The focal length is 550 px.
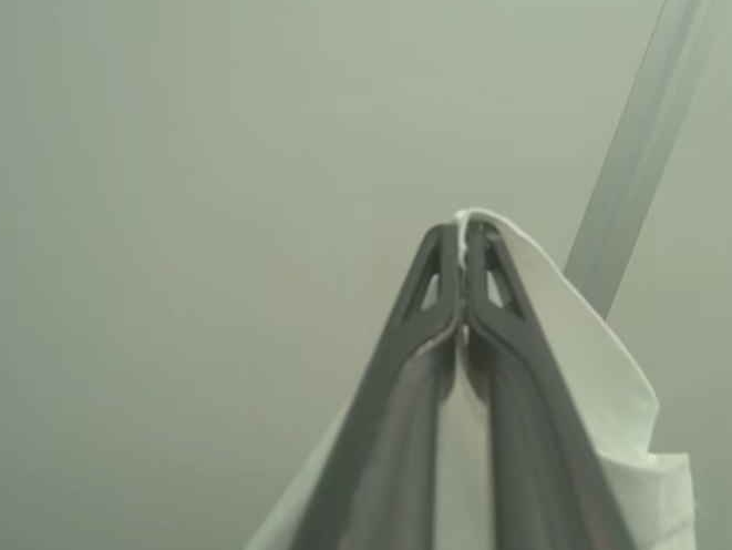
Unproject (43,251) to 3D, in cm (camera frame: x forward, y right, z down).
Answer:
(45.0, -24.7, -2.0)

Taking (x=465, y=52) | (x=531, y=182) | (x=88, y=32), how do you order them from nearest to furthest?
(x=88, y=32) < (x=465, y=52) < (x=531, y=182)

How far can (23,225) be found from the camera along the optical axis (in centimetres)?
44.1

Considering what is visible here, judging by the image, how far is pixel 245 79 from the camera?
43.9cm

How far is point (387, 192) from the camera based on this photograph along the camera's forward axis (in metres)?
0.491

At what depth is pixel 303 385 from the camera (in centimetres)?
53.1

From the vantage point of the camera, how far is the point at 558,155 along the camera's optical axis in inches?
20.15

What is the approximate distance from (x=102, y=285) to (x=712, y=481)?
28.20 inches

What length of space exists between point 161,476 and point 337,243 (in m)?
0.259

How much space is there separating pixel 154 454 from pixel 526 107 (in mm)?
461

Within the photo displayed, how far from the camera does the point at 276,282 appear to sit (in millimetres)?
495

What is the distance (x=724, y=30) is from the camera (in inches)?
18.96

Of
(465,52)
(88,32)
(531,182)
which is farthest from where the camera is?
(531,182)

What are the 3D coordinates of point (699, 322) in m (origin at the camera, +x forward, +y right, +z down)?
(0.588, 0.383, 0.057)

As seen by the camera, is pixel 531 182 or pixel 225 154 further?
pixel 531 182

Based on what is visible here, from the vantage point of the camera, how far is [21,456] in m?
0.497

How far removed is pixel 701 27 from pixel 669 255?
24.1 cm

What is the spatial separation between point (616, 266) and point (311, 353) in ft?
1.076

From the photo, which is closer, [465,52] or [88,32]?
[88,32]

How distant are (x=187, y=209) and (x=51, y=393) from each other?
7.35 inches

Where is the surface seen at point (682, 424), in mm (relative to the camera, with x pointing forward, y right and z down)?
(632, 382, 183)

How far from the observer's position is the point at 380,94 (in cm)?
46.4

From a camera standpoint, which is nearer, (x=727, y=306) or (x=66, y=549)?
(x=66, y=549)
